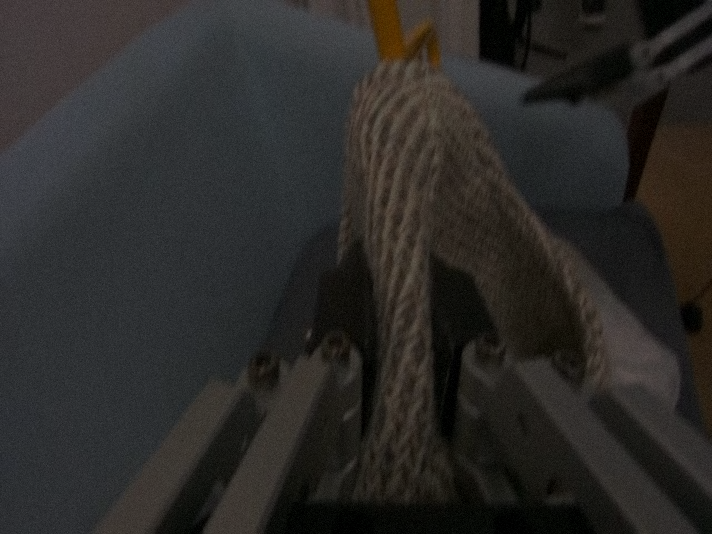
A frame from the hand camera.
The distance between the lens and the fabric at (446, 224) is 142 mm.
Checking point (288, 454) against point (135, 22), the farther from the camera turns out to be point (135, 22).
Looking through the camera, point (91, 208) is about 396 mm away.
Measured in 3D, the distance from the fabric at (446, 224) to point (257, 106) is 557 mm.
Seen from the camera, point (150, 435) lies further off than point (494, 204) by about 306 mm.
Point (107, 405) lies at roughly 406 mm from the camera.
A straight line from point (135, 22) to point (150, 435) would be 477 mm long.
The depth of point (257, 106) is 621 mm.
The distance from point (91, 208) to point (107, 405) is 168 mm.
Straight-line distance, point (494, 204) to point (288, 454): 117 mm.
